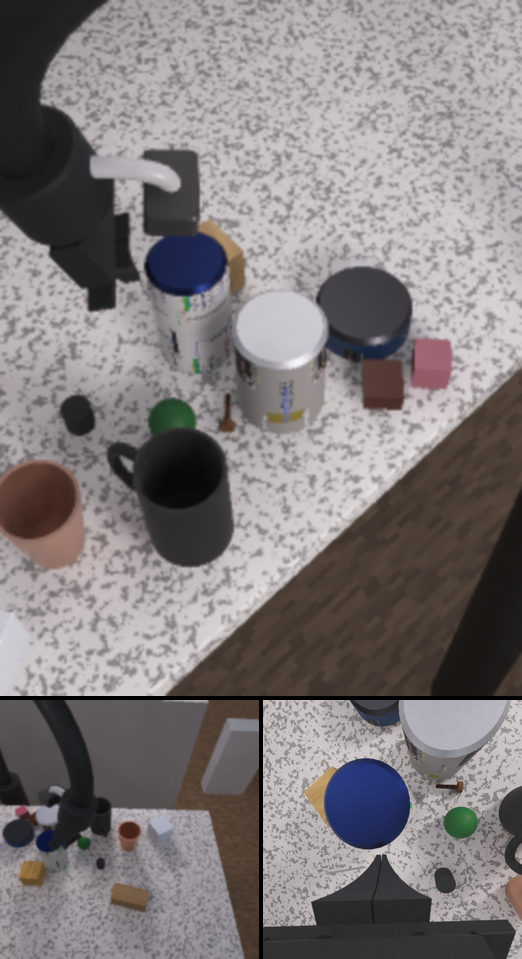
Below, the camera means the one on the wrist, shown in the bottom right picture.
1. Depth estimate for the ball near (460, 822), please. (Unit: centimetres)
approx. 18.3 cm
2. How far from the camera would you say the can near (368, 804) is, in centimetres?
approx. 11.5 cm
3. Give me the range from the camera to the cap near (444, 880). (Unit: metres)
approx. 0.209 m
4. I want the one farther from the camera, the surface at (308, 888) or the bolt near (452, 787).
the surface at (308, 888)
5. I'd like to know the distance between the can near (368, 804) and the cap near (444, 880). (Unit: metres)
approx. 0.152 m
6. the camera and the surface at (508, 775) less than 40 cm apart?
yes
